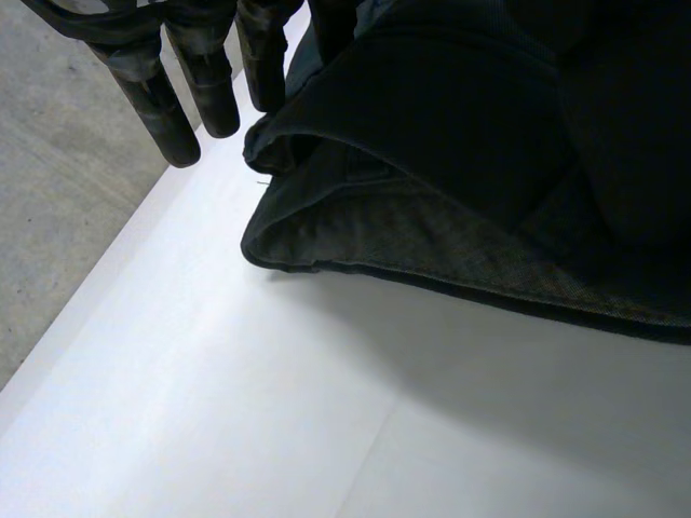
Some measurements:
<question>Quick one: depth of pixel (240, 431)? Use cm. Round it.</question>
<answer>17</answer>
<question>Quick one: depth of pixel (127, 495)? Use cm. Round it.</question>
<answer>19</answer>
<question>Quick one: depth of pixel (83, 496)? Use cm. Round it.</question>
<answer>21</answer>
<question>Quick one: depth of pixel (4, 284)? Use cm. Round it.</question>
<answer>49</answer>
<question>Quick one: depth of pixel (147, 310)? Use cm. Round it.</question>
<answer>30</answer>
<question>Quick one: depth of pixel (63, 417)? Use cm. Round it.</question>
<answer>29</answer>
